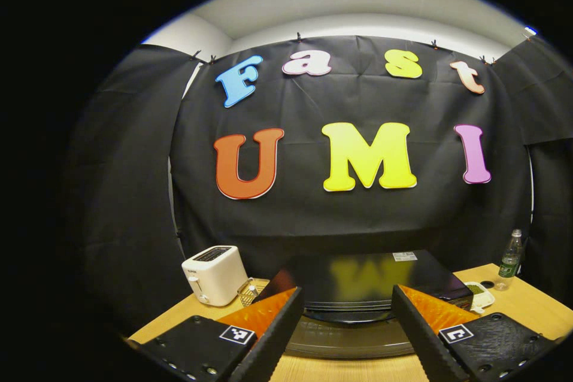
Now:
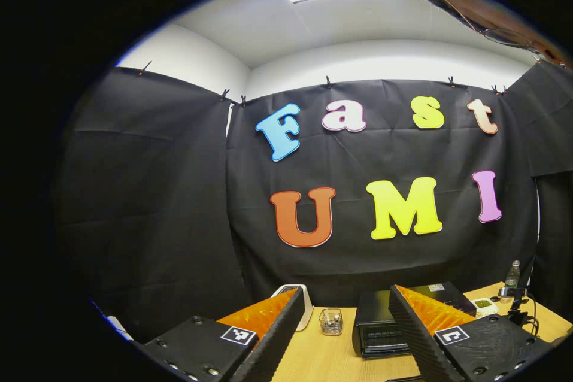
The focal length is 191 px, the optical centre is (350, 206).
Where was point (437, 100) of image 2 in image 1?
[416, 55]
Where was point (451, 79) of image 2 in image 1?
[433, 42]
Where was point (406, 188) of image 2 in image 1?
[371, 132]
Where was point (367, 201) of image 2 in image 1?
[321, 144]
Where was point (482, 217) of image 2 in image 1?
[467, 177]
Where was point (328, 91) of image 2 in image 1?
[296, 44]
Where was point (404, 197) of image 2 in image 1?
[368, 142]
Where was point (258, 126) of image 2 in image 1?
[218, 78]
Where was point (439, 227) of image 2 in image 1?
[412, 182]
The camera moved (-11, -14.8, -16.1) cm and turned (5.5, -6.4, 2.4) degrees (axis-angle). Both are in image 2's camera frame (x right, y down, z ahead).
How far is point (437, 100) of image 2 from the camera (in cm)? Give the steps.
In image 1: (416, 55)
Lens distortion: too large to triangulate
Estimated depth ≈ 80.1 cm
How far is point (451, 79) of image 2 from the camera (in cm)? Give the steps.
In image 1: (433, 42)
Lens distortion: too large to triangulate
Estimated depth ≈ 79.7 cm
